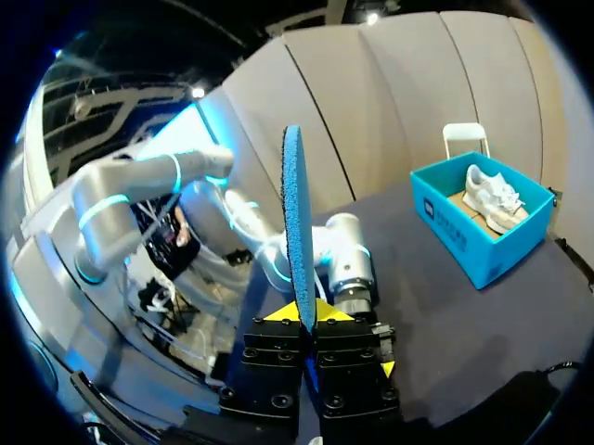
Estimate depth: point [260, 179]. 1.94 m
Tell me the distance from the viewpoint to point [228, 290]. 1.94 m
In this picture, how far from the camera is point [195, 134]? 1.47 m
